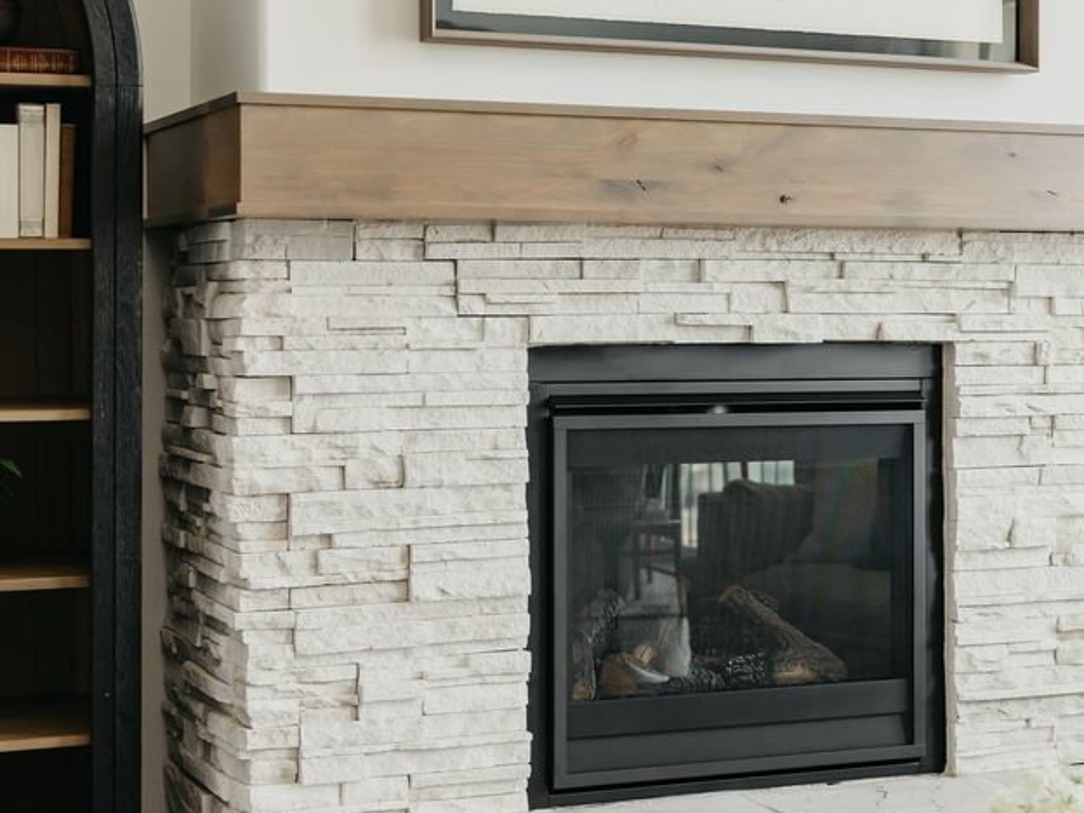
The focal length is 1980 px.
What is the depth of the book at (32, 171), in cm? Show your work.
Edge pixels: (30, 104), (33, 238)
Real span ≈ 23.2 cm
Span in the image = √((33 - 30)² + (238 - 104)²) = 134 px
Distance from the camera = focal length × real span / span in the image = 1980 × 23.2 / 134 = 342.8 cm
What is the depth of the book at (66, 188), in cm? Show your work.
Edge pixels: (68, 124), (66, 238)
Real span ≈ 20.0 cm
Span in the image = √((68 - 66)² + (238 - 124)²) = 114 px
Distance from the camera = focal length × real span / span in the image = 1980 × 20.0 / 114 = 347.4 cm
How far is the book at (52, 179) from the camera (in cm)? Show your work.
Edge pixels: (53, 104), (51, 239)
Real span ≈ 23.6 cm
Span in the image = √((53 - 51)² + (239 - 104)²) = 135 px
Distance from the camera = focal length × real span / span in the image = 1980 × 23.6 / 135 = 346.1 cm
